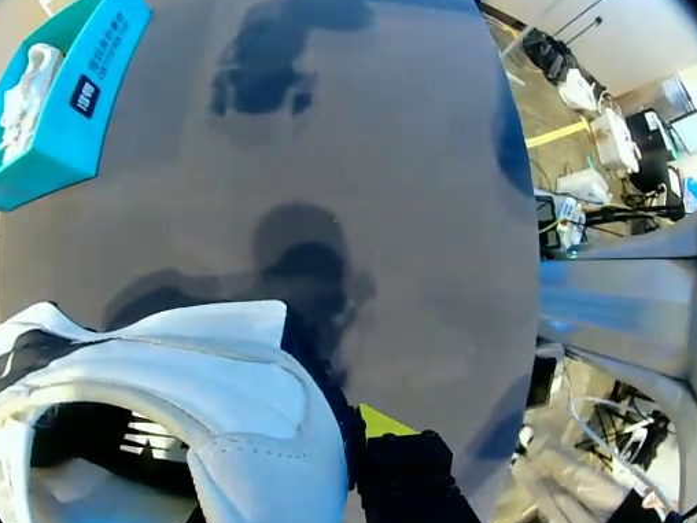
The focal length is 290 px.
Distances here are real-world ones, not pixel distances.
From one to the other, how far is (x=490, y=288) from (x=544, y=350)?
773 millimetres

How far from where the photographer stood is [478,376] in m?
0.347

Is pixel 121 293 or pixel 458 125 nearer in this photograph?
pixel 121 293

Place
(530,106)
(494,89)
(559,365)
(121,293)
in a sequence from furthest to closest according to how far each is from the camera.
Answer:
(530,106)
(559,365)
(494,89)
(121,293)

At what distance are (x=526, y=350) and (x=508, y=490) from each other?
1.694 m

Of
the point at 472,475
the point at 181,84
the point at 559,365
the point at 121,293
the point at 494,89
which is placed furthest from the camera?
the point at 559,365

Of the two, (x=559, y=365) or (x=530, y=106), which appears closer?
(x=559, y=365)

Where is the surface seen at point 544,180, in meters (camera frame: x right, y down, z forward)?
(1.070, -0.475, 1.289)

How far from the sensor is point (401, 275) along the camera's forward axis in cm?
33.7

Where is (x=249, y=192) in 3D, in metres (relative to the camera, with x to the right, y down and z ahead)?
(-0.114, -0.082, 0.317)

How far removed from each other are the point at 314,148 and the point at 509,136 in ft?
0.984

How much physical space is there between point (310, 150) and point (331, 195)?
6.3cm

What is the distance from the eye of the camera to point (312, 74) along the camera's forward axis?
0.335 m

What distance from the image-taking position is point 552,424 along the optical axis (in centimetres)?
109.8

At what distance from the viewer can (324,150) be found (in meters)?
0.332

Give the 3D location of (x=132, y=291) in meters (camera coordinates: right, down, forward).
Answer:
(-0.270, 0.030, 0.289)

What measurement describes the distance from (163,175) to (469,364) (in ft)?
1.534

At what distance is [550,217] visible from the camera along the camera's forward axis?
86.8 cm

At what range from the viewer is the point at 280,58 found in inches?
13.02

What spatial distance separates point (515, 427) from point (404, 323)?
0.279 meters

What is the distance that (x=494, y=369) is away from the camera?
35.1cm

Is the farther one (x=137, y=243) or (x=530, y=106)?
(x=530, y=106)

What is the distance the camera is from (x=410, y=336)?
33.5cm
